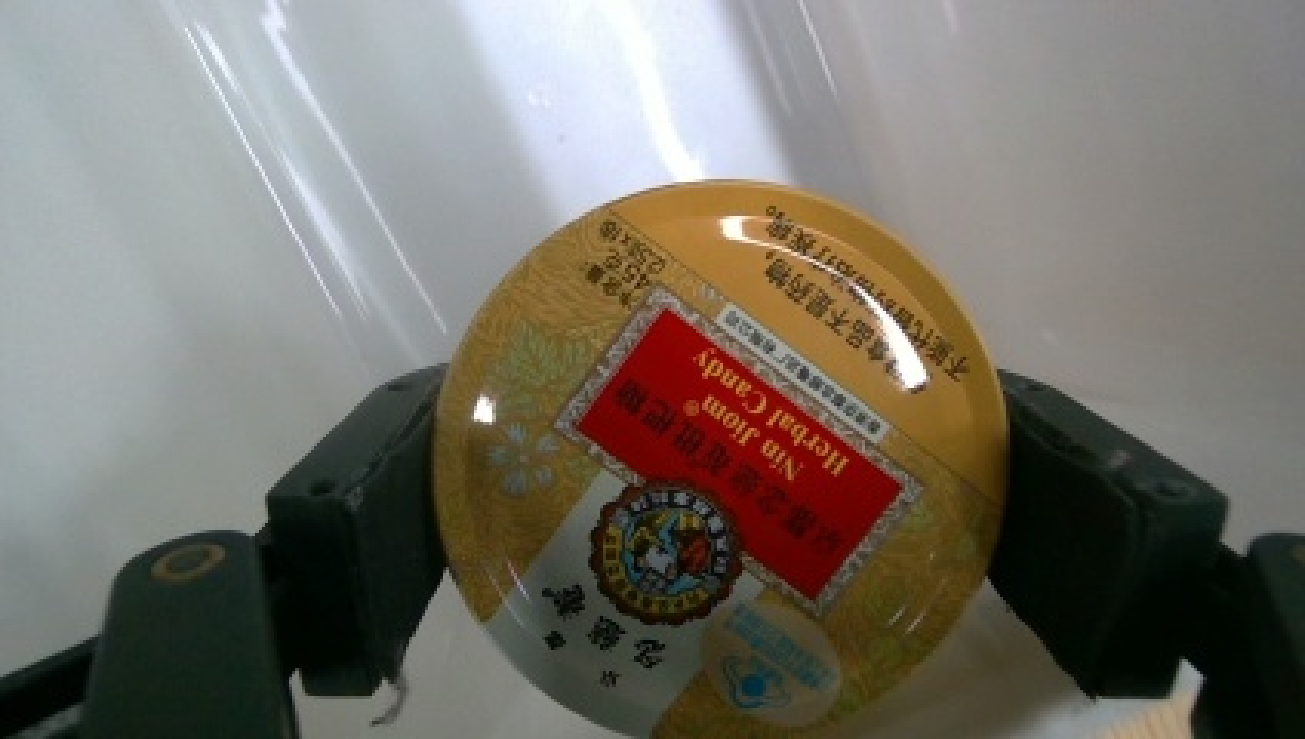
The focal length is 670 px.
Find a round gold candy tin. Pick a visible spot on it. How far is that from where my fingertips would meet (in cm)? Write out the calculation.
Where the fingertips would meet: at (704, 408), depth: about 11.2 cm
Round gold candy tin: at (721, 435), depth: about 7.6 cm
Ahead = object depth - fingertip depth = 7.6 - 11.2 = -3.6 cm
Right of the fingertips: about -0.1 cm
Down from the fingertips: about 0.1 cm
Straight-line distance = sqrt(ahead^2 + right^2 + down^2) = sqrt((-3.6)^2 + (-0.1)^2 + 0.1^2) = 3.6 cm
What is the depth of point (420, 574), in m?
0.079
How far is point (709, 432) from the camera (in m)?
0.076
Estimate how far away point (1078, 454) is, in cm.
7.2
